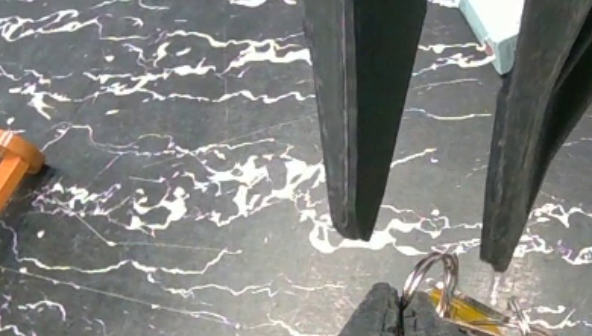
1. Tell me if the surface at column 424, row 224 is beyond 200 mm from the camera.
yes
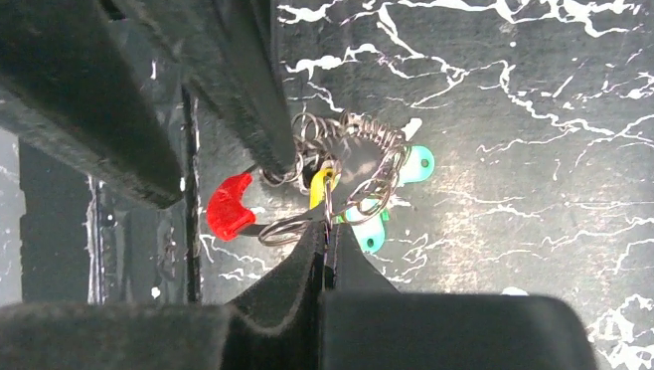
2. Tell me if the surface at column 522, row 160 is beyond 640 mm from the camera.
no
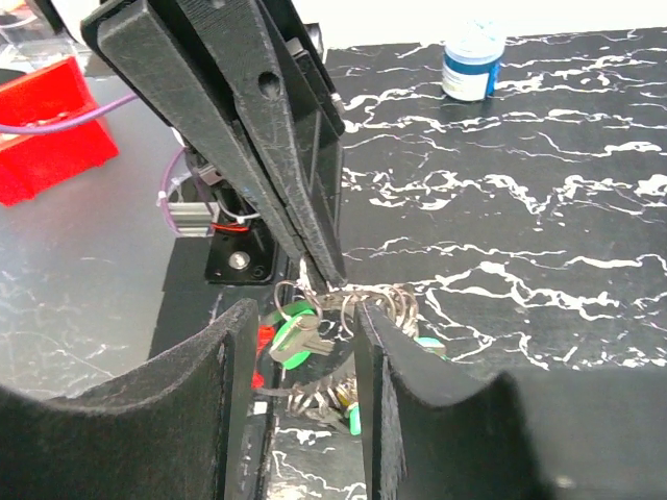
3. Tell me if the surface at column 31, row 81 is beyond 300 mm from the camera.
yes
